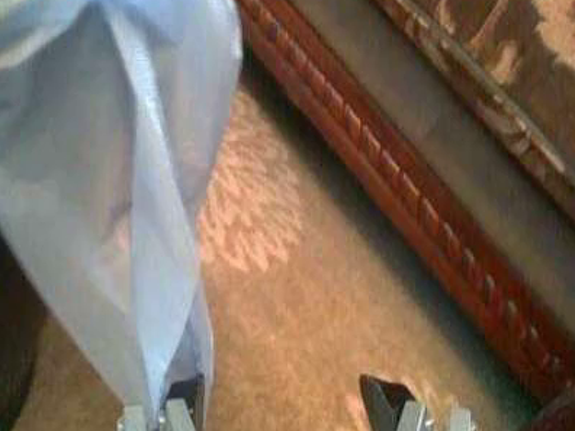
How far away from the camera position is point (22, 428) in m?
0.315

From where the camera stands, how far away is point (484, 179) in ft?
2.252

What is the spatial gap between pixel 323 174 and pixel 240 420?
1.592ft

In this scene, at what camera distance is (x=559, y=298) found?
0.677 metres

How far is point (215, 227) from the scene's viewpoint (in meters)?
0.591

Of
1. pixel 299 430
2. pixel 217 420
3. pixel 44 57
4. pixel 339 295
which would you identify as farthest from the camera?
pixel 339 295

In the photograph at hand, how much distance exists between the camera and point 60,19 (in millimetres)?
136

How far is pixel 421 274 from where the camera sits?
871 mm

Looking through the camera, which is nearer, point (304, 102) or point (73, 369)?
point (73, 369)

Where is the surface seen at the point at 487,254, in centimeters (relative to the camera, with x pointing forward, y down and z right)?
(70.2, 4.3, 28.6)

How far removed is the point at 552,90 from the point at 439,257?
0.765 ft

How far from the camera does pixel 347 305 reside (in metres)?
0.680

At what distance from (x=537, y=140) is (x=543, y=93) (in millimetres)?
39

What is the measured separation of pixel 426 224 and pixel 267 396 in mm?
351

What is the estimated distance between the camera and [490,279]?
703 millimetres

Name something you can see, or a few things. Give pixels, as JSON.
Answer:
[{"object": "bag", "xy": [100, 176]}]

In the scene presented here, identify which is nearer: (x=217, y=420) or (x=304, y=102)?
(x=217, y=420)

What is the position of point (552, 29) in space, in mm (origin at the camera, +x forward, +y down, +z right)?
(552, -155, 294)
